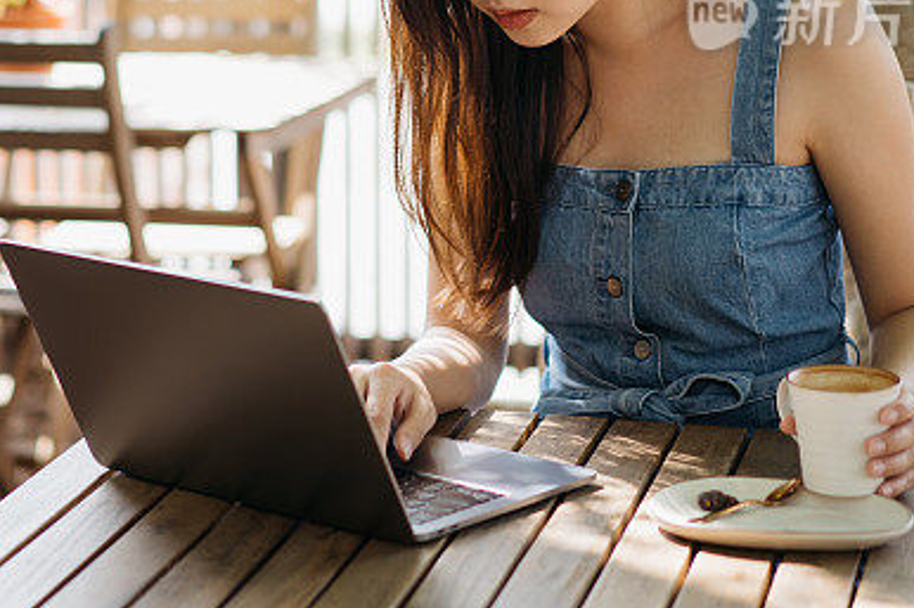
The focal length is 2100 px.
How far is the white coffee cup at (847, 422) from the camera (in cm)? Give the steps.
Edges: (840, 364), (840, 498)
Physical size ≈ 10.6 cm
Size in pixels = 498 - 364 = 134 px
Depth = focal length * physical size / size in pixels = 2100 * 10.6 / 134 = 166.1 cm
